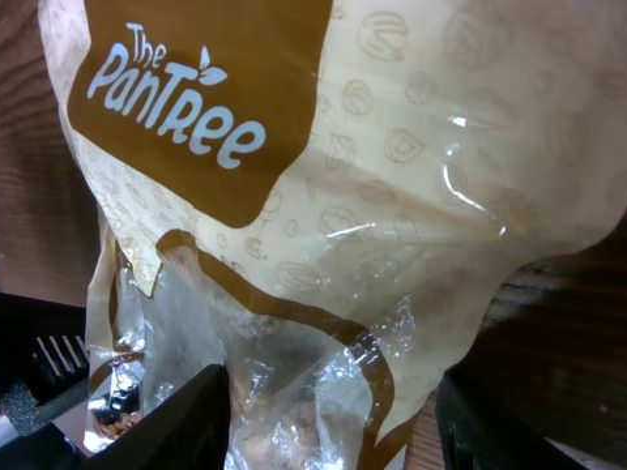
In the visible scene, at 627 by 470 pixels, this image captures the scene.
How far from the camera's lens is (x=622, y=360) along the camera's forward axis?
0.068 metres

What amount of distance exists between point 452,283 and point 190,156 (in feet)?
0.209

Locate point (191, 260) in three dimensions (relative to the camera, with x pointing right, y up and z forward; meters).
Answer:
(-0.031, -0.006, 0.110)

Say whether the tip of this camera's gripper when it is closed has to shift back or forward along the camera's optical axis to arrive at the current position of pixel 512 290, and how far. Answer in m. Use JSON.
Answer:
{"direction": "back", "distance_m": 0.018}

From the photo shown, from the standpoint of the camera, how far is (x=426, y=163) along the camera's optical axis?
69mm

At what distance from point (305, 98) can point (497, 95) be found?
3.4 centimetres

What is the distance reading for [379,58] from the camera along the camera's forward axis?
0.069 meters

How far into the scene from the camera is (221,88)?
0.091 metres

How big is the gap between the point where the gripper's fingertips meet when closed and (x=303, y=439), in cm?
1.9

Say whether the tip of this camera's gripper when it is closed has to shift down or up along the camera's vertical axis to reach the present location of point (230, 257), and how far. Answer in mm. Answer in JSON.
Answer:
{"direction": "up", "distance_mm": 29}

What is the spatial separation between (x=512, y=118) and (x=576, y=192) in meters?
0.015

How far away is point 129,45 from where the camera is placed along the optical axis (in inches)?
4.33

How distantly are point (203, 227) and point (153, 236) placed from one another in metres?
0.026

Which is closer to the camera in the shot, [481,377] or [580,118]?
[580,118]

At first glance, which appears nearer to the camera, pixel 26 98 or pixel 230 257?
pixel 230 257

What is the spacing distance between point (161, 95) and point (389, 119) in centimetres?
6.0

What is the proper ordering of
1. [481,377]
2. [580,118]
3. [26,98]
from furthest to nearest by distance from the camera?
[26,98] → [481,377] → [580,118]

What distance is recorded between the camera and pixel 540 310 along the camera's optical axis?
0.074 m

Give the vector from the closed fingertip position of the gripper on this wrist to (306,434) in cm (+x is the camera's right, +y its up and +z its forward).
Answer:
(-0.7, -1.4, 0.8)

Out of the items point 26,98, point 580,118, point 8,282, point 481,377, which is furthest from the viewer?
point 8,282

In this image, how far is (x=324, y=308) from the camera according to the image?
0.291 feet

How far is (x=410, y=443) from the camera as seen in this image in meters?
0.114

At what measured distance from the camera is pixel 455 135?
0.066 m

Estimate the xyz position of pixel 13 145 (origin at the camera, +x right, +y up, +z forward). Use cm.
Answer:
(-15.6, 4.7, 22.8)

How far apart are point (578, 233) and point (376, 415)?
0.058m

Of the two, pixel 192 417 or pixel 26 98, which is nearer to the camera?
pixel 192 417

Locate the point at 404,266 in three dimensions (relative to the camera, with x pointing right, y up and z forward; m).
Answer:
(0.017, -0.006, 0.077)
